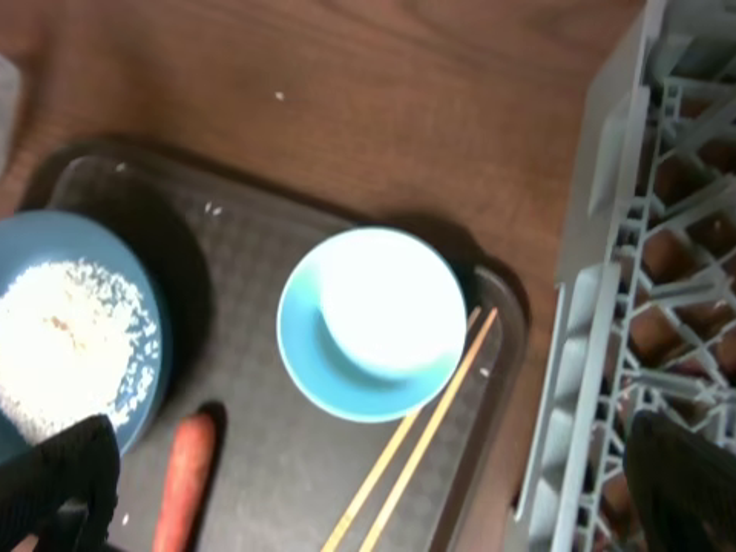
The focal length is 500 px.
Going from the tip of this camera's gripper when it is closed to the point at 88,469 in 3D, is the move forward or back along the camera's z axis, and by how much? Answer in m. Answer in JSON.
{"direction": "back", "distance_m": 0.024}

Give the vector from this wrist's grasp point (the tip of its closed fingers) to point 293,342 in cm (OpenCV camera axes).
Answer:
(-5.0, 0.9, 23.0)

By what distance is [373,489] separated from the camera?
344mm

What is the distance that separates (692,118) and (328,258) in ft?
0.858

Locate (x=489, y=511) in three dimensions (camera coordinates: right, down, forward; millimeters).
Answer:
(82, 158, 333)

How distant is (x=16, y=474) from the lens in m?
0.065

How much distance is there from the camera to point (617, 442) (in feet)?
0.287

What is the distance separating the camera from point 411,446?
343 millimetres

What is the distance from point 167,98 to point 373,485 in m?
0.342

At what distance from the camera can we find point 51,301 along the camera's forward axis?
15.68 inches

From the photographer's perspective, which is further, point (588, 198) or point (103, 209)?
point (103, 209)

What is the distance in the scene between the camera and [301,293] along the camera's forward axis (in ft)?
1.087

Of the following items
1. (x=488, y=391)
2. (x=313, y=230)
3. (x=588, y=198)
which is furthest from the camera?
(x=313, y=230)

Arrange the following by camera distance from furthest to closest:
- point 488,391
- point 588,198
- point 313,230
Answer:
point 313,230 → point 488,391 → point 588,198

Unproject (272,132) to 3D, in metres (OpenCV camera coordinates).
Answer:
(-0.075, -0.112, 0.391)

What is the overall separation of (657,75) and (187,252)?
35.7 centimetres

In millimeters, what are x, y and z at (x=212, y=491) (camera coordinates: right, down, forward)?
(-113, 157, 362)

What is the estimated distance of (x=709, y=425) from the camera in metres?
0.305

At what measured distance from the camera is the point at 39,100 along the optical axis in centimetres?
42.9

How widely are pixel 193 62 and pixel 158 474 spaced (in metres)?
0.325

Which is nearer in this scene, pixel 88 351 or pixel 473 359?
pixel 473 359

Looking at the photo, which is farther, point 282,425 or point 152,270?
point 152,270

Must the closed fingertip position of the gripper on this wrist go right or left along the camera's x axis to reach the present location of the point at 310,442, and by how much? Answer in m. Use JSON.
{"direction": "left", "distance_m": 0.042}

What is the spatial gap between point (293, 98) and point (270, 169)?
5.9 centimetres

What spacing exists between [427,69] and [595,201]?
0.172 meters

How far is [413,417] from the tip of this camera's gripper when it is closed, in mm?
259

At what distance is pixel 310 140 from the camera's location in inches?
15.16
